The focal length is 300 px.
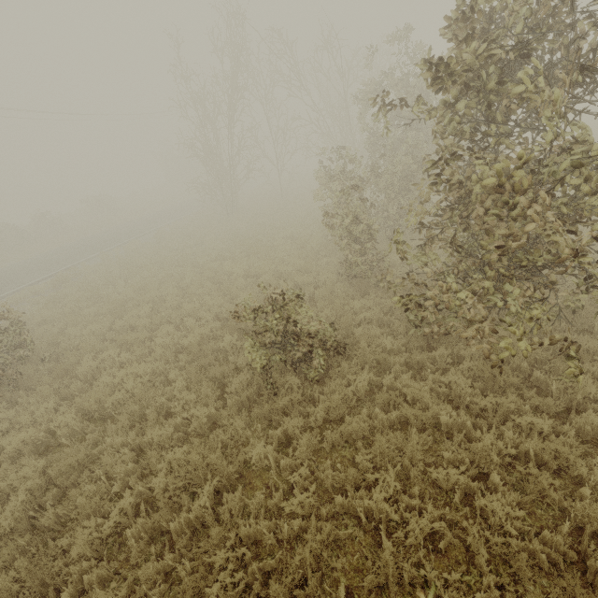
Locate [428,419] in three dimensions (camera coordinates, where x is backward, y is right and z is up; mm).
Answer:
(-5176, 2240, -2078)

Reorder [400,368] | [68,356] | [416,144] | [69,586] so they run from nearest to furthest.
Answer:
[69,586] < [400,368] < [68,356] < [416,144]

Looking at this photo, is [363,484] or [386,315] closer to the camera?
[363,484]

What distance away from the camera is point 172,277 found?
13.7m

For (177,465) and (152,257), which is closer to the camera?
(177,465)

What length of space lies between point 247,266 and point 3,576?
1028 cm

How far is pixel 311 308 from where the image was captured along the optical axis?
920cm

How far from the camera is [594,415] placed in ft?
15.5

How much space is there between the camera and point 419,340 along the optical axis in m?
7.02

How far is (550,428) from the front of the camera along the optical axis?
4.77m

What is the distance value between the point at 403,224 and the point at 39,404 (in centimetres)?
1303

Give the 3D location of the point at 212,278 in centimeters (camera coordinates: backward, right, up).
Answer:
(-1263, -365, 85)

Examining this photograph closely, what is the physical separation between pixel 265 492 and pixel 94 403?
4.51 m

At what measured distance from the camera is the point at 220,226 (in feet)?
71.3

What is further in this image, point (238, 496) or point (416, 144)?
point (416, 144)

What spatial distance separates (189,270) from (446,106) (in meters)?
11.6

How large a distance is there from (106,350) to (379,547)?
8597mm

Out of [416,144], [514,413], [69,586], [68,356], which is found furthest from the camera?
[416,144]

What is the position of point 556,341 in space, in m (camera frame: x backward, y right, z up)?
(-4.41, 3.79, -0.63)

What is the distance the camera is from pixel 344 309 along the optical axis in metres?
8.65

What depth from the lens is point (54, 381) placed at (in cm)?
807
